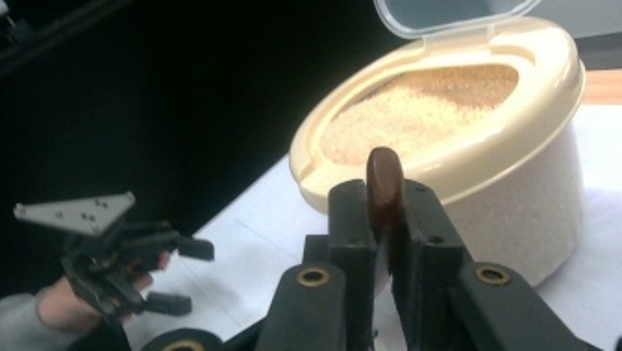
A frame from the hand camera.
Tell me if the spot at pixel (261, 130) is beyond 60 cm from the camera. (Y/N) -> Y
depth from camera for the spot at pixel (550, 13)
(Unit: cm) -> 165
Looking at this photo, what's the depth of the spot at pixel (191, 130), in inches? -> 49
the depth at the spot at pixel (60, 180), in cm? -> 108
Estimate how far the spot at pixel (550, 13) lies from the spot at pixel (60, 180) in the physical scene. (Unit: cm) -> 189
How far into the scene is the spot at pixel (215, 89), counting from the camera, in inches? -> 50
